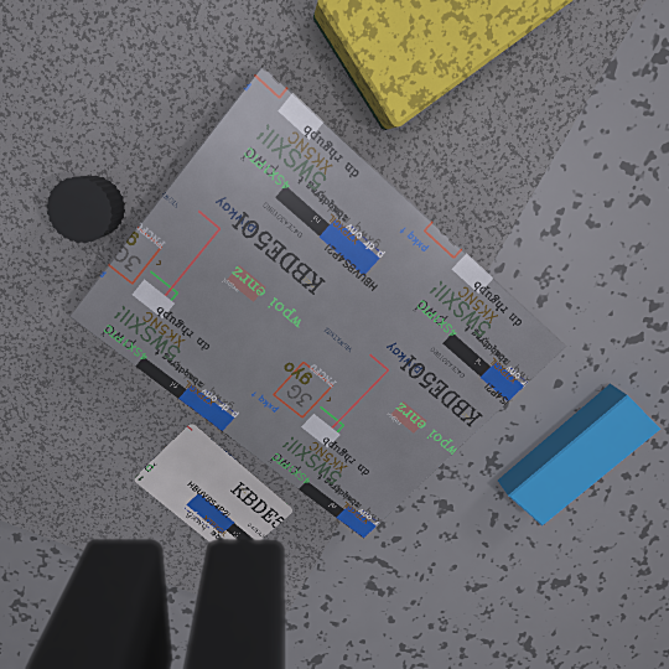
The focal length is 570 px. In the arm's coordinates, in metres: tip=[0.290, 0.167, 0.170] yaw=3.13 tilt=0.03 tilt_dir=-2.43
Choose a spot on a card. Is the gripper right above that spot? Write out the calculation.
Card: pixel (212, 489)
Spot straight below the gripper: (249, 281)
Error right in the image ≈ -0.026 m
Error up in the image ≈ -0.133 m
Image right, in the arm's axes = (cos(yaw), sin(yaw)) = (cos(3.13), sin(3.13)) = (-1.000, 0.012)
Image up, in the arm's axes = (-sin(yaw), cos(yaw)) = (-0.012, -1.000)
Move = error right * image right + error up * image up = -0.026 * (-1.000, 0.012) + (-0.133) * (-0.012, -1.000) = (0.028, 0.133) m
New position = tip + move = (0.290, 0.167) + (0.028, 0.133) = (0.318, 0.300) m
Distance to move = sqrt(0.028^2 + 0.133^2) = 0.136 m
Lined up (within 0.02 m)? 0.136 >= 0.02, so no
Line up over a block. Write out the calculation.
Block: pixel (577, 454)
Spot straight below the gripper: (249, 281)
Error right in the image ≈ 0.184 m
Error up in the image ≈ -0.103 m
Image right, in the arm's axes = (cos(yaw), sin(yaw)) = (cos(3.13), sin(3.13)) = (-1.000, 0.012)
Image up, in the arm's axes = (-sin(yaw), cos(yaw)) = (-0.012, -1.000)
Move = error right * image right + error up * image up = 0.184 * (-1.000, 0.012) + (-0.103) * (-0.012, -1.000) = (-0.183, 0.105) m
New position = tip + move = (0.290, 0.167) + (-0.183, 0.105) = (0.107, 0.272) m
Distance to move = sqrt((-0.183)^2 + 0.105^2) = 0.211 m
Already lined up (within 0.02 m)? 0.211 >= 0.02, so no
